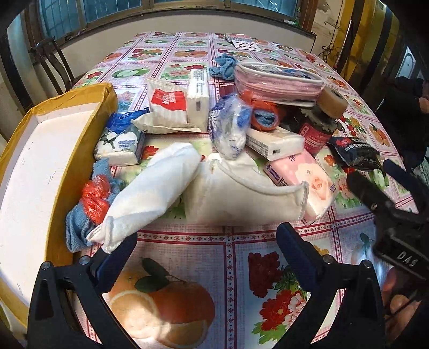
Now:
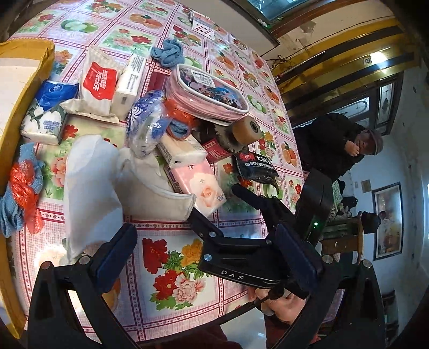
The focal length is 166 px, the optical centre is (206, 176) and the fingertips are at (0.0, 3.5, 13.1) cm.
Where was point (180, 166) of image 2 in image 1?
[280, 157]
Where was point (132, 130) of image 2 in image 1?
[216, 131]
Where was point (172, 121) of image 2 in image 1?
[254, 110]
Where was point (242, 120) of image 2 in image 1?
[323, 92]
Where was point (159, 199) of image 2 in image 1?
[265, 198]
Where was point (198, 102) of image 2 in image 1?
[272, 83]
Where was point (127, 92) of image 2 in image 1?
[198, 95]
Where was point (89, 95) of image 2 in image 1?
[160, 108]
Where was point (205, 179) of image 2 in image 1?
[311, 170]
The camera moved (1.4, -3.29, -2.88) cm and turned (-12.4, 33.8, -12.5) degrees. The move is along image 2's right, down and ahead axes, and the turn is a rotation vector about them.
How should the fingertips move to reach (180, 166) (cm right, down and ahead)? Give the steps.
Same point in image 1: (280, 157)
Lens distortion: small
Without the rotation = (280, 157) rotated by (12.4, -33.8, 12.5) degrees = (185, 127)
Shift in y = 127 - 166 = -39 px
Pixels from centre = 127 - 176 = -49 px
Depth = (focal length * move down - pixels from centre * move ahead) / shift = (166 * (-3.29) - (-49) * (-2.88)) / (-39) = (-546.14 - 141.12) / (-39) = -687.26 / (-39) = 17.6 cm
Right of the camera = (x - centre x) * depth / focal length = (180 - 206) * 17.6 / 166 = -2.8 cm
Down from the camera = (y - centre y) * depth / focal length = (166 - 176) * 17.6 / 166 = -1.1 cm
Offset = (right, down, depth) - fingertips = (-2.8, -1.1, 17.6) - (0.0, 3.5, 13.1) = (-2.8, -4.6, 4.5) cm
If I closed now, would that point be between the fingertips? no
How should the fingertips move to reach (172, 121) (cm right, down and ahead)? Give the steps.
Same point in image 1: (254, 110)
Lens distortion: small
Without the rotation = (254, 110) rotated by (12.4, -33.8, 12.5) degrees = (172, 67)
Shift in y = 67 - 121 = -54 px
Pixels from centre = 67 - 176 = -109 px
Depth = (focal length * move down - pixels from centre * move ahead) / shift = (166 * (-3.29) - (-109) * (-2.88)) / (-54) = (-546.14 - 313.92) / (-54) = -860.06 / (-54) = 15.9 cm
Right of the camera ≈ -3.5 cm
Down from the camera ≈ -5.5 cm
Offset = (right, down, depth) - fingertips = (-3.5, -5.5, 15.9) - (0.0, 3.5, 13.1) = (-3.5, -9.0, 2.8) cm
If I closed now, would that point be between the fingertips? no
